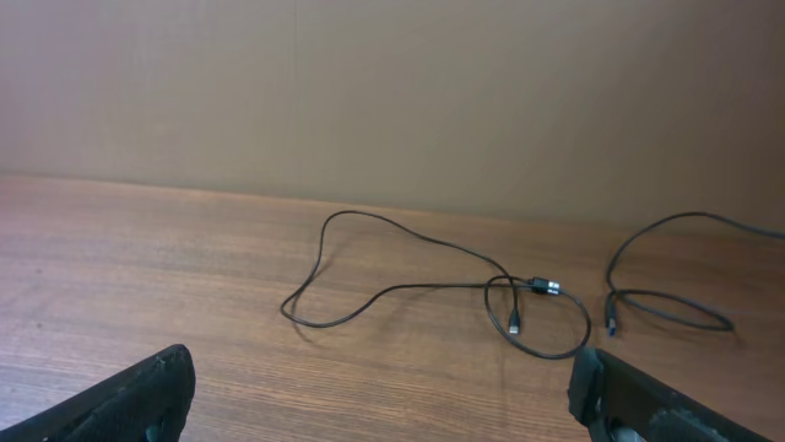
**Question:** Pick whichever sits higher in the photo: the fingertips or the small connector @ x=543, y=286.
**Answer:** The small connector @ x=543, y=286

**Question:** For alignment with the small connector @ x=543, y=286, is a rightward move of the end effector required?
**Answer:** Yes

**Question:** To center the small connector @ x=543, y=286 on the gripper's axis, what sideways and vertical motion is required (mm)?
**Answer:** Right 172 millimetres, then down 181 millimetres

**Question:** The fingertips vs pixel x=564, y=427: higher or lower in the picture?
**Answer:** Higher

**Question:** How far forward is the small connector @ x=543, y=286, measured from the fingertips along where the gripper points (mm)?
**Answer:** Roughly 303 millimetres

